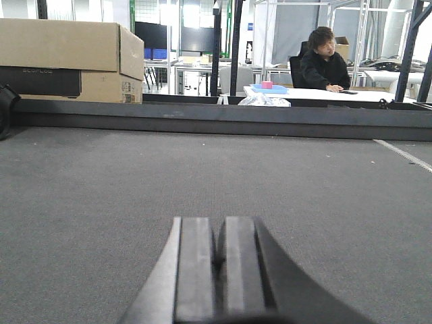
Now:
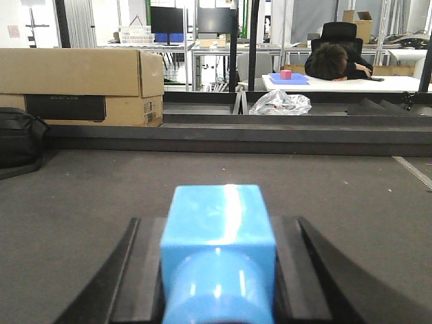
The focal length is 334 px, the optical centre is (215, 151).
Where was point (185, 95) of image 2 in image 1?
[166, 97]
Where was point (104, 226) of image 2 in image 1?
[71, 182]
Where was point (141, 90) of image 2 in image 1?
[119, 66]
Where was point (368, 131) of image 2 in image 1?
[349, 112]
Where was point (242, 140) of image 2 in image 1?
[223, 120]
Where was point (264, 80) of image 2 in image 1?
[246, 90]
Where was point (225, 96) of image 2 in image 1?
[206, 98]
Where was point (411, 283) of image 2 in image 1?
[400, 229]
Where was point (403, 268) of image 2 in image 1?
[391, 218]
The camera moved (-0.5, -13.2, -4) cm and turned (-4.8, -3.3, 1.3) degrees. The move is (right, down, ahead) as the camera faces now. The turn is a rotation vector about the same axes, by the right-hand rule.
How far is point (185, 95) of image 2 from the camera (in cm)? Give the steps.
Match in image 1: (166, 97)
Lens distortion: small
Without the rotation = (166, 97) rotated by (4.8, 3.3, -1.3) degrees = (183, 69)
Parallax in y = 69 - 95 = -26 px
Pixels from centre = 69 - 151 = -82 px
Depth = (focal length × move down - pixels from centre × move ahead) / parallax = (334 × (-13.2) - (-82) × (-4)) / (-26) = (-4408.8 - 328) / (-26) = -4736.8 / (-26) = 182.2 cm
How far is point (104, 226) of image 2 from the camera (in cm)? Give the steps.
Match in image 1: (71, 182)
Lens distortion: small
Without the rotation = (71, 182) rotated by (4.8, 3.3, -1.3) degrees = (94, 156)
Parallax in y = 156 - 226 = -70 px
Pixels from centre = 156 - 151 = 5 px
Depth = (focal length × move down - pixels from centre × move ahead) / parallax = (334 × (-13.2) - 5 × (-4)) / (-70) = (-4408.8 - (-20)) / (-70) = -4388.8 / (-70) = 62.7 cm
